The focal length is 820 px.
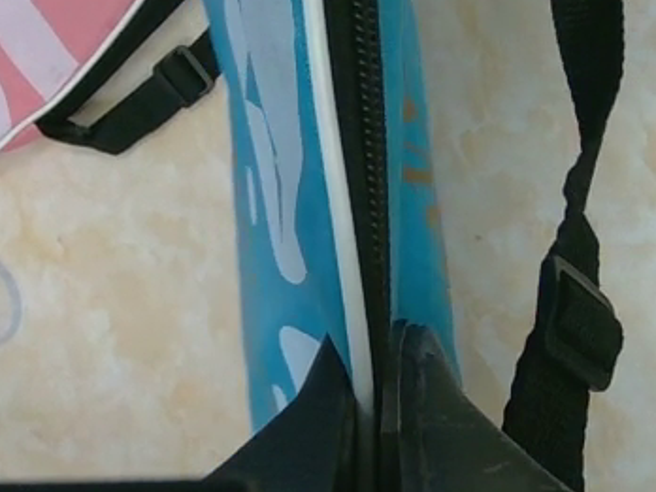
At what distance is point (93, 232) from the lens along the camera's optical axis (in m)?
0.418

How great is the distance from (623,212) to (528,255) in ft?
0.131

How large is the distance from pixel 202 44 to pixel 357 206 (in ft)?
0.890

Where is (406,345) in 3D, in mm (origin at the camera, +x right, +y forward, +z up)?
(12, 119, -15)

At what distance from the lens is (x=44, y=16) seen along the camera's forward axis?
0.370 meters

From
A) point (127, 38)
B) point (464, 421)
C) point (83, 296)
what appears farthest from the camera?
point (83, 296)

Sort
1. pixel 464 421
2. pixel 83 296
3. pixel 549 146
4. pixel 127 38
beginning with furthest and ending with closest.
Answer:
pixel 83 296
pixel 127 38
pixel 549 146
pixel 464 421

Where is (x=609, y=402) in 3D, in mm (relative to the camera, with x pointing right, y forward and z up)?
(109, 308, -61)

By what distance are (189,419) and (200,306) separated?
0.061 m

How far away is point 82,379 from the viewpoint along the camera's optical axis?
443 mm

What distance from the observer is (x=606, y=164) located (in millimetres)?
292

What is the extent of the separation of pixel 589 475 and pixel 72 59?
28.3 centimetres

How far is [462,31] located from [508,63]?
0.022m

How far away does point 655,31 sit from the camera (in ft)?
0.903

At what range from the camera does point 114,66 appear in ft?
1.239

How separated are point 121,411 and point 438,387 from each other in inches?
13.91

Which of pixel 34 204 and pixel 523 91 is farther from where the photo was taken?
pixel 34 204

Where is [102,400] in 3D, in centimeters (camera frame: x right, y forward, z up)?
(-11.8, 43.8, -8.1)

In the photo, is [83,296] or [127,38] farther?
[83,296]

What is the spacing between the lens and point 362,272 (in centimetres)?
11.0

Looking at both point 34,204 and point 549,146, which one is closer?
point 549,146

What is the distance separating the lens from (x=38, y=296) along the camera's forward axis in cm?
44.6

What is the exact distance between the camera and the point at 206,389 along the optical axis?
0.403 m
